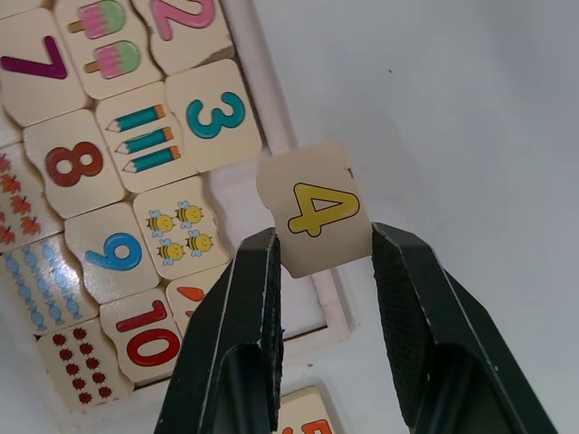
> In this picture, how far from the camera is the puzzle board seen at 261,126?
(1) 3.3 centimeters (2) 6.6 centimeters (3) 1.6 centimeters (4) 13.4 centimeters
4
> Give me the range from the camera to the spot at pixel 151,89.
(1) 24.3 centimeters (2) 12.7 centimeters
2
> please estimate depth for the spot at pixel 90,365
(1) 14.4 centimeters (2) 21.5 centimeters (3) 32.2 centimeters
1
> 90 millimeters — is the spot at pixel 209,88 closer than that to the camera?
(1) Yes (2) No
2
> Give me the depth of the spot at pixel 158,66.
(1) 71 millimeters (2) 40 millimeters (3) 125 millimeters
3
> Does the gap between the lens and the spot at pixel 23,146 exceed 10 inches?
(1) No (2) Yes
1
